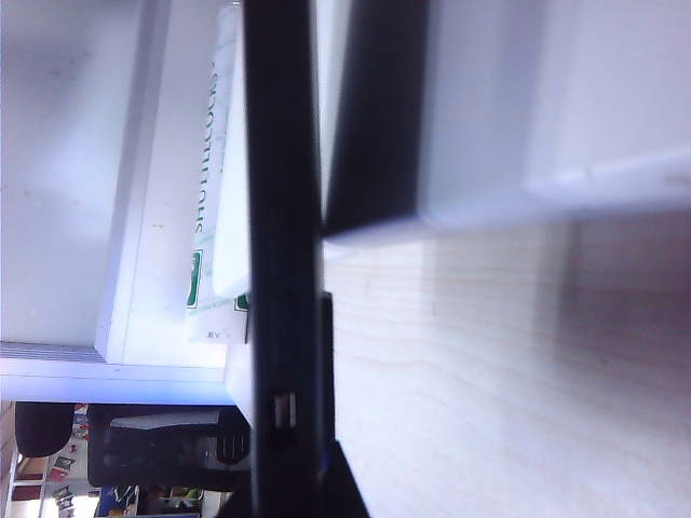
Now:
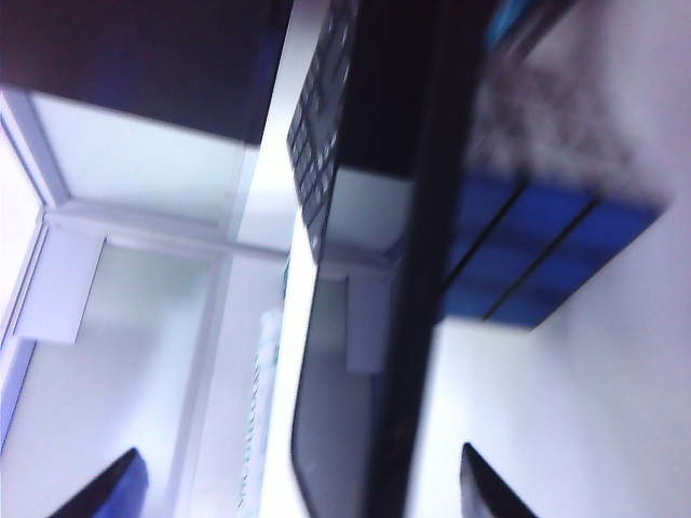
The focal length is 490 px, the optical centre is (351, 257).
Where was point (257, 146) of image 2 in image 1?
out of view
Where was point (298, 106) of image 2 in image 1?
out of view
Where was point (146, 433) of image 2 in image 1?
[79, 158]
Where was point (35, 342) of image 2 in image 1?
out of view
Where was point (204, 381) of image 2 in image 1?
[149, 102]
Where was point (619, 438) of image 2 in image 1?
out of view
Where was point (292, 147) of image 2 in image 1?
out of view
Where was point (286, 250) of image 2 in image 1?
out of view
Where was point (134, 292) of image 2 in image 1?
out of view
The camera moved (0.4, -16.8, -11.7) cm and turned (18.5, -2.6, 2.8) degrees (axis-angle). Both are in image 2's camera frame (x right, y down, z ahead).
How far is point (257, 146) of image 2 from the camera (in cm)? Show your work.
Match in image 1: out of view, so can't triangulate
Depth ≈ 44.8 cm
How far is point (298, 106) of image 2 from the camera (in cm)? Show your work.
Match in image 1: out of view, so can't triangulate
Depth ≈ 42.7 cm
